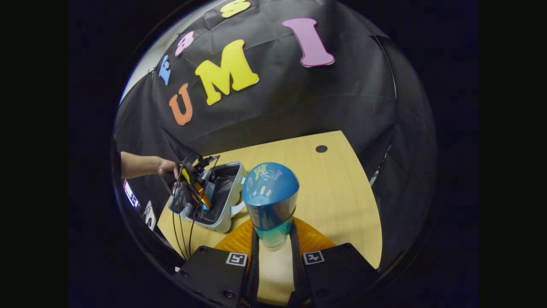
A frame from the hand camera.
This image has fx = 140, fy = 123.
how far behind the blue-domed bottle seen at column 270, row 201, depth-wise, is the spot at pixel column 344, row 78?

roughly 408 millimeters

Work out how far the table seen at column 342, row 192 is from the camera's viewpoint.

roughly 405 millimeters

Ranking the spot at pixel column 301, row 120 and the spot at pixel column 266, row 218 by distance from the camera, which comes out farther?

the spot at pixel column 301, row 120

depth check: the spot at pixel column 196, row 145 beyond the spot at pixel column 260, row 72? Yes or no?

yes

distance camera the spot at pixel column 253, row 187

roughly 81 millimeters

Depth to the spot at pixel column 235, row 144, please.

roughly 866 millimeters

